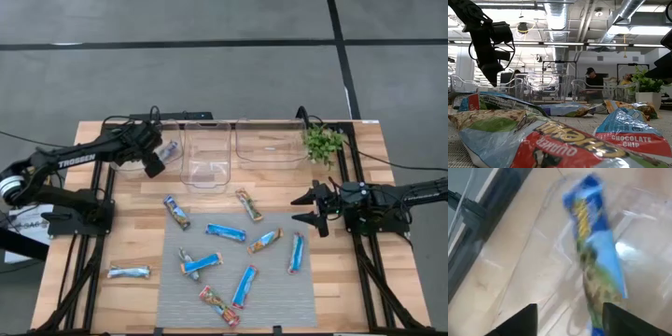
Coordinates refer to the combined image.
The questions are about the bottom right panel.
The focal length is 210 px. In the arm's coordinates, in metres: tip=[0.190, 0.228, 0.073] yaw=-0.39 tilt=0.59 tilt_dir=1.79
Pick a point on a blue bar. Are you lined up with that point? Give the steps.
Blue bar: pixel (592, 270)
Spot straight below the gripper: (594, 310)
Gap right in the image ≈ 0.002 m
Gap up in the image ≈ 0.032 m
Image right, in the arm's axes = (cos(yaw), sin(yaw)) = (cos(-0.39), sin(-0.39)) = (0.925, -0.380)
Image up, in the arm's axes = (-sin(yaw), cos(yaw)) = (0.380, 0.925)
Move = gap right × image right + gap up × image up = 0.002 × (0.925, -0.380) + 0.032 × (0.380, 0.925) = (0.014, 0.029) m
Target = tip + move = (0.190, 0.228) + (0.014, 0.029) = (0.204, 0.257) m
Length of the move = √(0.014² + 0.029²) = 0.032 m
Lined up (within 0.02 m)? 0.032 ≥ 0.02, so no
